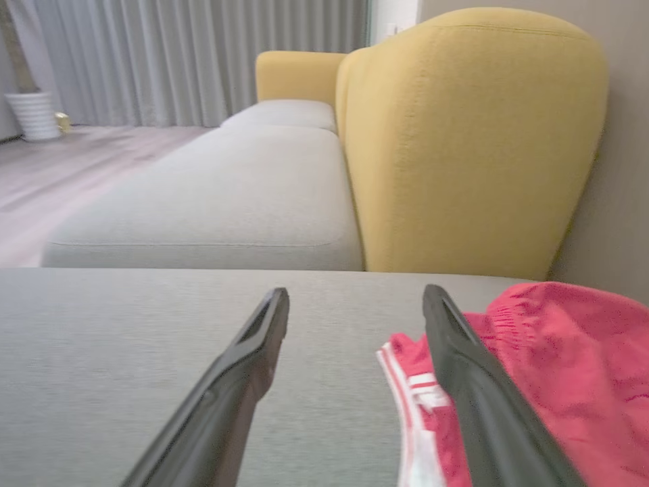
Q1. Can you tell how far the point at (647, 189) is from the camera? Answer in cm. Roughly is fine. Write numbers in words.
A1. Thirty-nine centimetres.

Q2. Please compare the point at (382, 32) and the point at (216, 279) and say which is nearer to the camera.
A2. The point at (216, 279).

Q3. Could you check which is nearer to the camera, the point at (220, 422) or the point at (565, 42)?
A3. The point at (220, 422).

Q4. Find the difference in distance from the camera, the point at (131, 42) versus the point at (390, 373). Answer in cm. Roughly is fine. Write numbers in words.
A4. Three hundred nine centimetres.

